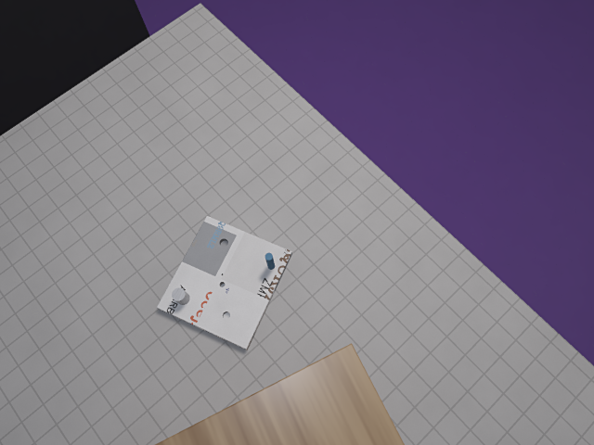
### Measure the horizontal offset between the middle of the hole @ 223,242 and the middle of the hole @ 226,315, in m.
approximately 0.063 m

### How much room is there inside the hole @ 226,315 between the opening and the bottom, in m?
approximately 0.005 m

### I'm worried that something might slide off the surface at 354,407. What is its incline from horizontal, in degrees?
approximately 0°

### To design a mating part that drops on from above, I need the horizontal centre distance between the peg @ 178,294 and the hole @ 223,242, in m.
approximately 0.058 m

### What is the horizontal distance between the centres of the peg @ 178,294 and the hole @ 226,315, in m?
approximately 0.039 m

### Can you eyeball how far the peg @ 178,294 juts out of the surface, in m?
approximately 0.017 m

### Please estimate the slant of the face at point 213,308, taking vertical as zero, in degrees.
approximately 90°

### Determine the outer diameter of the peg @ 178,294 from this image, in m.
approximately 0.011 m

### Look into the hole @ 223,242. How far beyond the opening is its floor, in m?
approximately 0.006 m

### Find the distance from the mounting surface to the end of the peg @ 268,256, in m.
approximately 0.029 m

